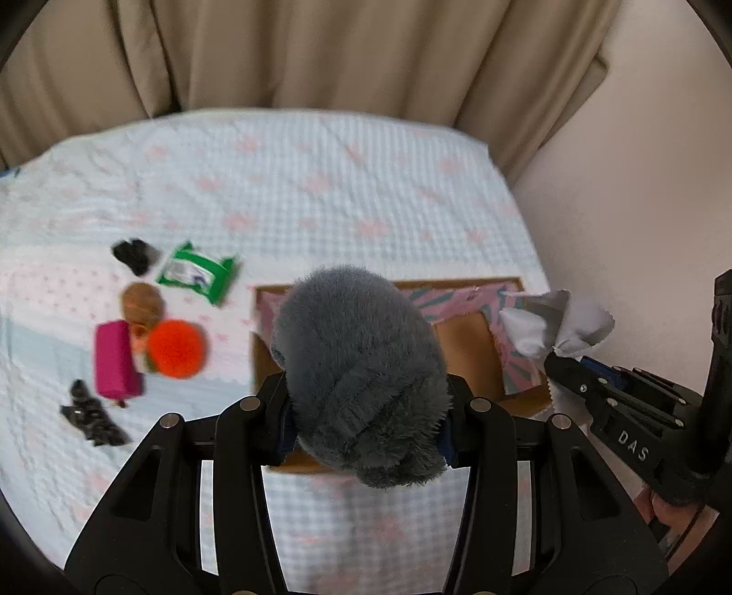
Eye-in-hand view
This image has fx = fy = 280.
The range from the camera to point [410, 439] is 3.0 in.
Point [316, 197] lies at roughly 18.1 in from the camera.
Of point [201, 240] and point [513, 227], nearest the camera position is point [201, 240].
In this image, the depth of point [473, 403] is roughly 3.0 in.
